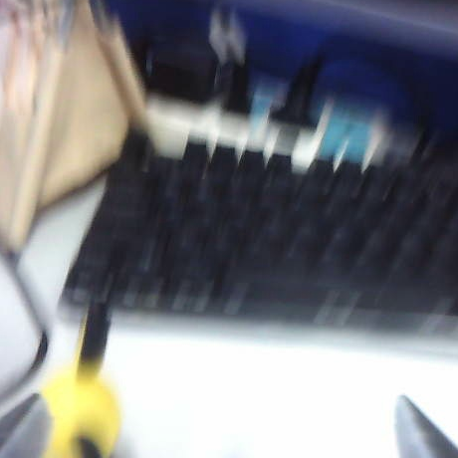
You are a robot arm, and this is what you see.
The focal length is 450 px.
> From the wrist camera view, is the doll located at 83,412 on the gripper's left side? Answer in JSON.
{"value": true}
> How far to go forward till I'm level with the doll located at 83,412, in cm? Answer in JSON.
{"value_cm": 2.9}
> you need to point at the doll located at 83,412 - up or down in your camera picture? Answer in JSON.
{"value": "down"}
